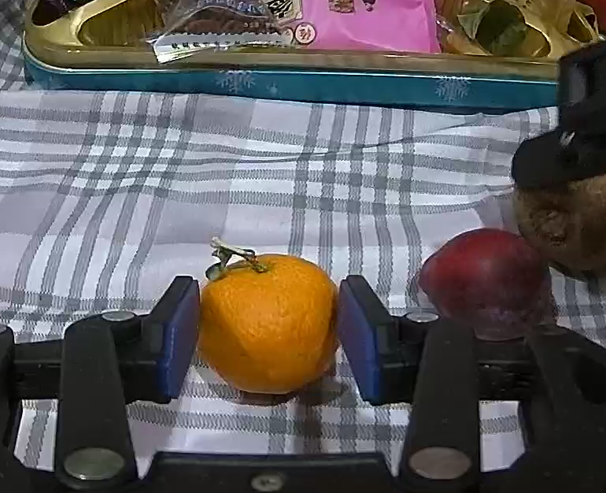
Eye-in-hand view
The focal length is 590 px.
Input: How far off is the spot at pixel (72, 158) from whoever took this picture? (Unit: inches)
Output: 9.4
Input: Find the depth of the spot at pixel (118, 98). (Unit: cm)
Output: 24.7
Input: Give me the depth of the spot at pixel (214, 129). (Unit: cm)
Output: 25.1
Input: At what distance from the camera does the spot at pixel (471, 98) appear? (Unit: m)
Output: 0.258
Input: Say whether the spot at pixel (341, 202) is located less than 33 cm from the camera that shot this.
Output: Yes.
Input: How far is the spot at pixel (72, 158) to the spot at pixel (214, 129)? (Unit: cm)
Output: 6.4
